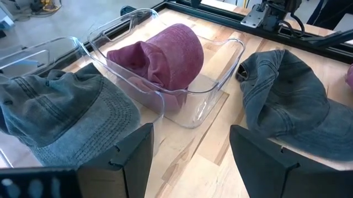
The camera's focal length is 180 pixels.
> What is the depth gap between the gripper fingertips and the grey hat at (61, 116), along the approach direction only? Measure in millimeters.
~110 millimeters
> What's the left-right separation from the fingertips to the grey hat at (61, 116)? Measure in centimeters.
left: 16.1 centimeters
